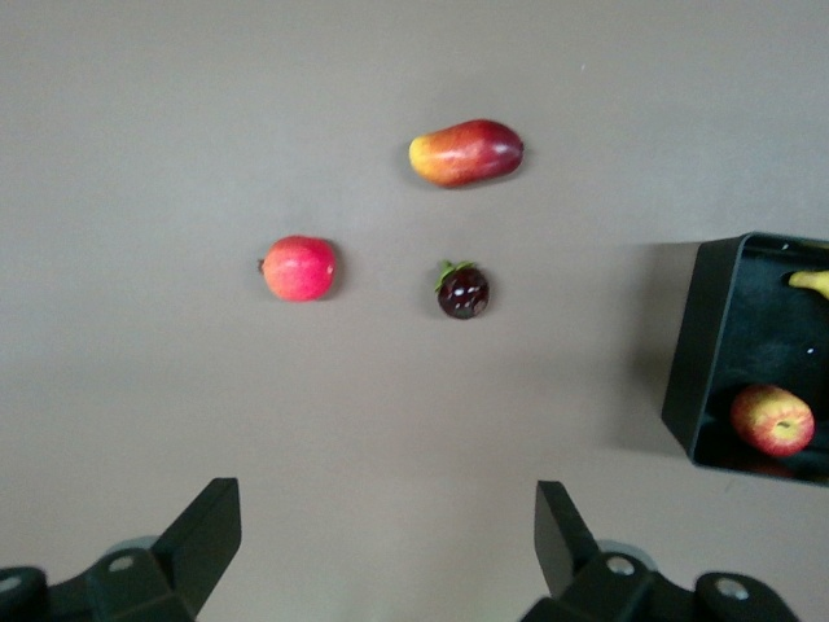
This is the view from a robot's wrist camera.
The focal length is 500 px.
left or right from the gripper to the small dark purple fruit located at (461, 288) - Right
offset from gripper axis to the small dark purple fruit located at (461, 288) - Right by 5.7 centimetres / up by 5.9 centimetres
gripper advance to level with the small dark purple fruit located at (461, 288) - 39.2 centimetres
